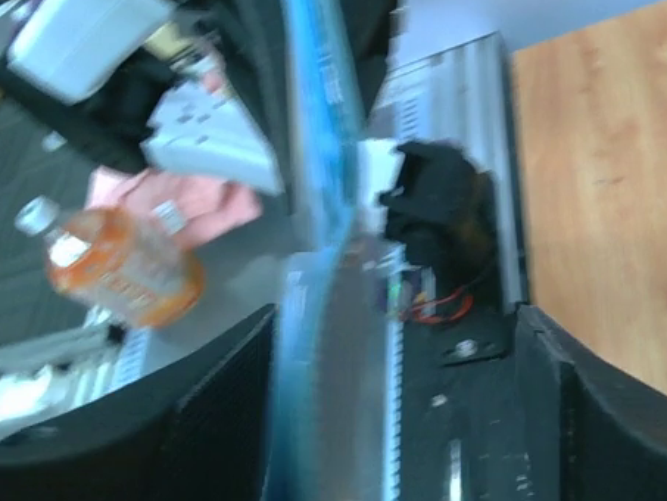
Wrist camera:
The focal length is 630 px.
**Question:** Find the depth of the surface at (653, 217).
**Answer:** I'd estimate 51.0 cm.

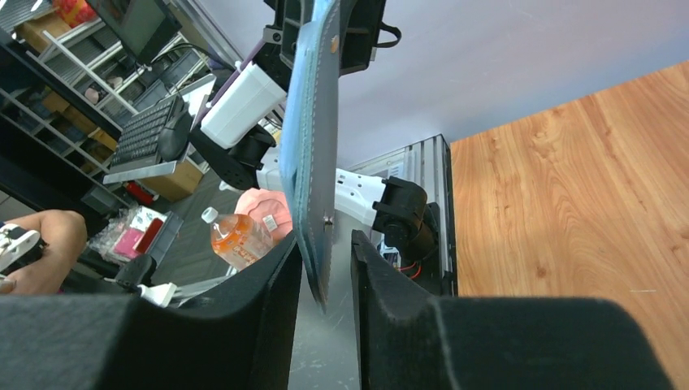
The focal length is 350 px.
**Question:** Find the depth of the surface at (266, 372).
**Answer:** I'd estimate 7.9 cm.

